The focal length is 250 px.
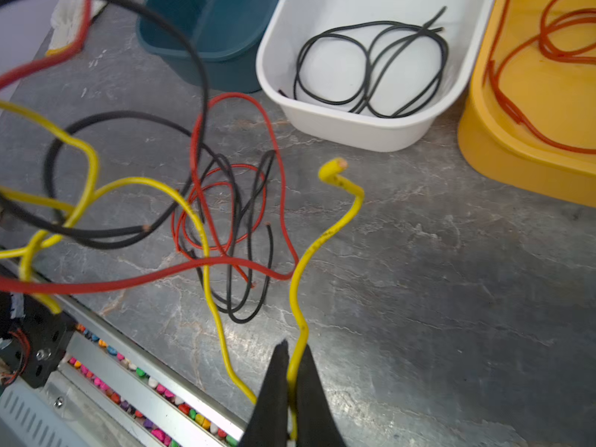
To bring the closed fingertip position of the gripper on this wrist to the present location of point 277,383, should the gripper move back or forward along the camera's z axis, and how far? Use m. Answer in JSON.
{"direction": "back", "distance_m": 0.022}

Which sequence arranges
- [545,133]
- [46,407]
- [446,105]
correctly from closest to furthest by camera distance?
[446,105]
[545,133]
[46,407]

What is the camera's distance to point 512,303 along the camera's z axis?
19.3 centimetres

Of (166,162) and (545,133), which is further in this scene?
(166,162)

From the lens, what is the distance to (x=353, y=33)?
267mm

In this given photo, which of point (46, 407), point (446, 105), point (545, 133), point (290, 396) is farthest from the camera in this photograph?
point (46, 407)

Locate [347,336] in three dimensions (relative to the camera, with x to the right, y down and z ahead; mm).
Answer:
(41, 88, 213)

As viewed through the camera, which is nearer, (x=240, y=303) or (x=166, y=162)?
(x=240, y=303)

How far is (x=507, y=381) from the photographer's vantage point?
0.605ft

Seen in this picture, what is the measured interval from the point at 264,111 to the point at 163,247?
17.8 cm

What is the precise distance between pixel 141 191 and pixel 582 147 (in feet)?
1.378

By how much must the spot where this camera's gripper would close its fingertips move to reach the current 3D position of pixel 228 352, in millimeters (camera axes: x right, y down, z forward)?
(-60, 63, 136)

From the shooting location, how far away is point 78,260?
0.294 m

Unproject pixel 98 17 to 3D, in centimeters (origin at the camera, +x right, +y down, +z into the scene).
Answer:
(-32.9, -31.8, 39.0)

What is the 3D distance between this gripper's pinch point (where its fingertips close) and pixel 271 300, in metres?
0.140

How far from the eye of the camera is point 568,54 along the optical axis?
0.211 meters

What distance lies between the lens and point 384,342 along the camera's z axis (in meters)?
0.206

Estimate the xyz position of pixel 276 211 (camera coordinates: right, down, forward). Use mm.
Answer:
(-22, -12, 249)

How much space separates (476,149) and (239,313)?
23.3cm

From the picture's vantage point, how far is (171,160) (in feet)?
0.961

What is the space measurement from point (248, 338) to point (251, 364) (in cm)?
2.0

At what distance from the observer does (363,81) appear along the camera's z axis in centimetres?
24.7

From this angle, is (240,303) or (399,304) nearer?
(399,304)

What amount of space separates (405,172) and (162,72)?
335 mm

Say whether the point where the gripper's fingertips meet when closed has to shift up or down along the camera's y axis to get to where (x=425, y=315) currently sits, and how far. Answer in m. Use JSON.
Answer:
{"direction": "down", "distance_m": 0.021}

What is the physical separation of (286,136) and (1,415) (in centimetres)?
42.2

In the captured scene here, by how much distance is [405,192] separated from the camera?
0.225m
